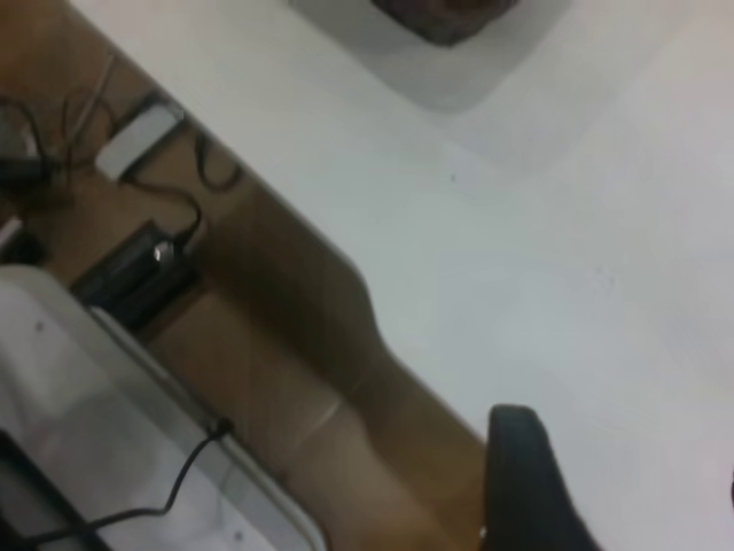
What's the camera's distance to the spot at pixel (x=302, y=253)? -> 1.52 meters
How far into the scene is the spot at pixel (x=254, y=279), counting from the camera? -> 1.51 meters
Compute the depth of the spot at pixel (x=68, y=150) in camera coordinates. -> 1.63 meters
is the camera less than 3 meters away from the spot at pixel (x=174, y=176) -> yes
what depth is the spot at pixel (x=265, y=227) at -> 1.54 meters
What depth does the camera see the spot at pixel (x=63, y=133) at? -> 1.64 meters
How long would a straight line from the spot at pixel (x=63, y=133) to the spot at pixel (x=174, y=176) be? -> 0.29 meters
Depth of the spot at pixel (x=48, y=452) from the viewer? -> 0.69 meters
